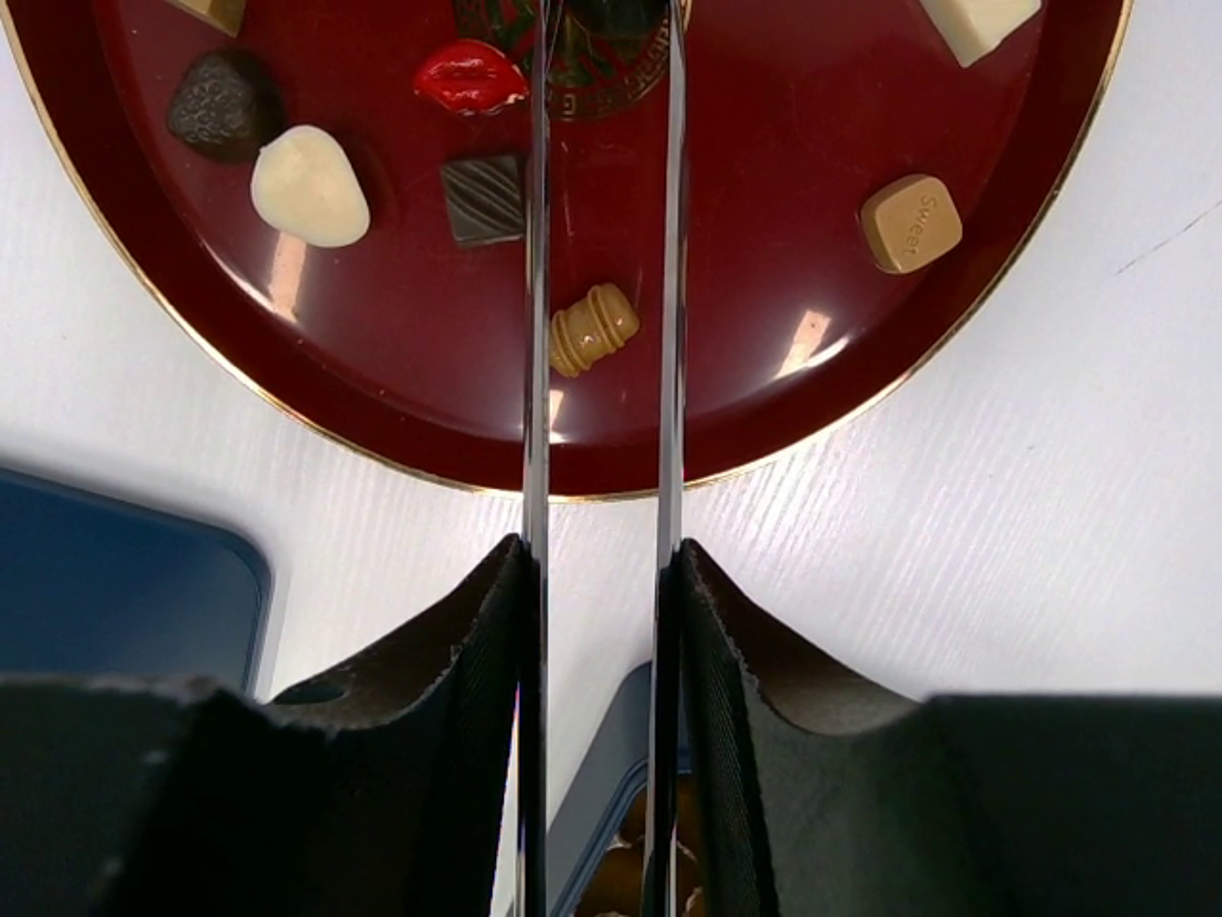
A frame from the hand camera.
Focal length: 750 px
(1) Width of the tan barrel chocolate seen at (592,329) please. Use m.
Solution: 0.019 meters
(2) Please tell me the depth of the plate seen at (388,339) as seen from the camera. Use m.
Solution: 0.248 meters
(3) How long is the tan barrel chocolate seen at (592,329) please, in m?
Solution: 0.030 meters
